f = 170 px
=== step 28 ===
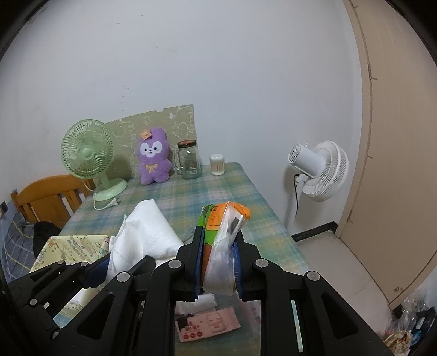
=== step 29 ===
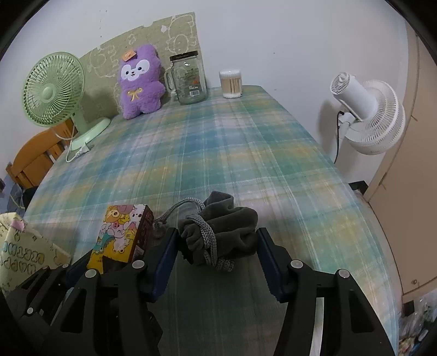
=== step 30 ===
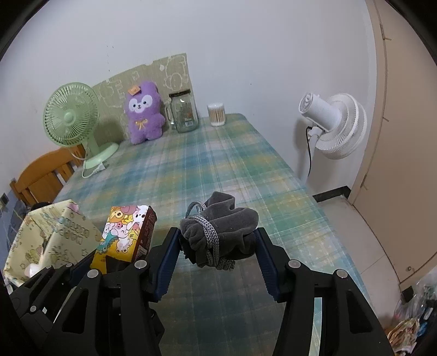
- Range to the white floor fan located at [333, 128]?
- About 49.4 centimetres
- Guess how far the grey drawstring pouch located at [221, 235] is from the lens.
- About 10.4 centimetres
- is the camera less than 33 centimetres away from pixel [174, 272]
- Yes
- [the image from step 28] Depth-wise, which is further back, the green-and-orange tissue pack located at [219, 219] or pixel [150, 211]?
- Pixel [150, 211]
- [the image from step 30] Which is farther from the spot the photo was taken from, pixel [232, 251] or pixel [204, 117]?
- Pixel [204, 117]
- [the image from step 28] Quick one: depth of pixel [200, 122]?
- About 66.9 centimetres
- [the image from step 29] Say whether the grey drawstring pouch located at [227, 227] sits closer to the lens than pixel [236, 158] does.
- Yes
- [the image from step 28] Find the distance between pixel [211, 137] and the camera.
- About 70.6 centimetres
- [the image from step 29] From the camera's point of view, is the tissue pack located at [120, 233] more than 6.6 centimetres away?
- Yes
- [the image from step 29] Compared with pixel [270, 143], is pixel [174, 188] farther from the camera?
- No
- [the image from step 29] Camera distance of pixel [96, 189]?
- About 22.3 centimetres
